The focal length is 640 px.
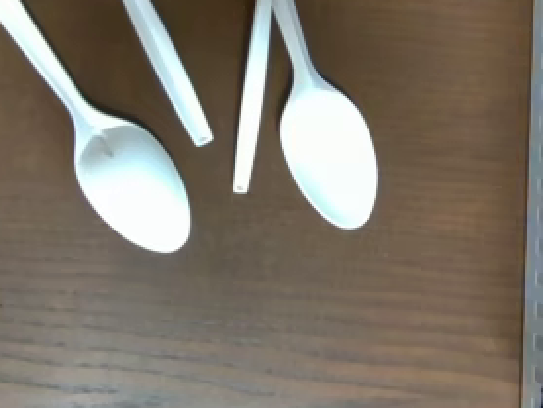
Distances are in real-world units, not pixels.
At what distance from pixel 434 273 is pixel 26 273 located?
0.566ft

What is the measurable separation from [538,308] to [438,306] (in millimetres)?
42

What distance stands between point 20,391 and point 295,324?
0.115m

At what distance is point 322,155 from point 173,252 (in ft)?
0.240

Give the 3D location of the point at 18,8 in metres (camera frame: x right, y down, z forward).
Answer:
(-0.104, -0.080, 0.253)

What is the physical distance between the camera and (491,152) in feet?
0.947

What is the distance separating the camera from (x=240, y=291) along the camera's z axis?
0.270 metres

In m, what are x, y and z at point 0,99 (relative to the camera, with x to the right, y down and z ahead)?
(-0.111, -0.043, 0.253)

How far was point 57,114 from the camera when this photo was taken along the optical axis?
10.11 inches

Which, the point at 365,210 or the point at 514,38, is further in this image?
the point at 514,38

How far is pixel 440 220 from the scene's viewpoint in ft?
0.934

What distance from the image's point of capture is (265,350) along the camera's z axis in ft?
0.890

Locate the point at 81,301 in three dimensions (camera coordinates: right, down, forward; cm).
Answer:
(-7.8, 3.9, 25.9)

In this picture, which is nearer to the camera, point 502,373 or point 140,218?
point 140,218

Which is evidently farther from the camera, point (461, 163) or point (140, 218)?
point (461, 163)

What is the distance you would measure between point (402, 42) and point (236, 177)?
96 mm

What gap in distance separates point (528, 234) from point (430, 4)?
4.38 inches

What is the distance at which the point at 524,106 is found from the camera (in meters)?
0.292

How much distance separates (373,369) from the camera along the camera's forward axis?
0.916 ft

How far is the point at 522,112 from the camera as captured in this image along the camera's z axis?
29.1 centimetres

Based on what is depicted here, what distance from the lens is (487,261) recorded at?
0.945 feet
